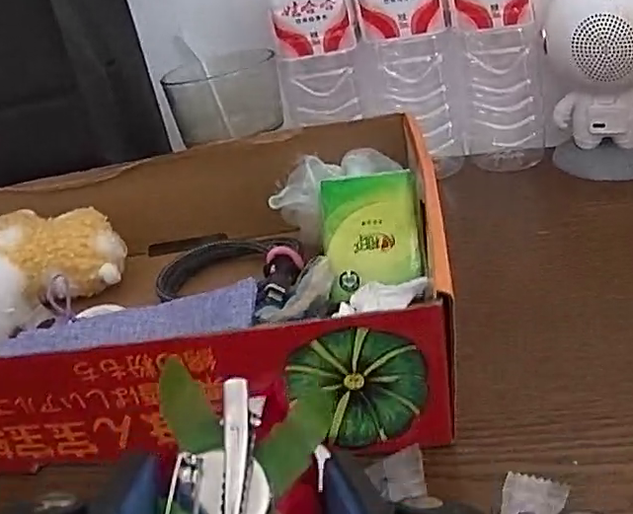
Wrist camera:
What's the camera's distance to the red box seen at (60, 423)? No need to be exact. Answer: Estimated at 29 cm.
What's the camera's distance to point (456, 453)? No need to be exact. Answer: Estimated at 29 cm.
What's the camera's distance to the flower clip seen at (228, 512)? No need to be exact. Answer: Estimated at 12 cm.
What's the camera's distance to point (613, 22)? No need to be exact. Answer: Estimated at 44 cm.
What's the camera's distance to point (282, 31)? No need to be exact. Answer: Estimated at 49 cm.
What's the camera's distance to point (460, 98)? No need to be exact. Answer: Estimated at 50 cm.
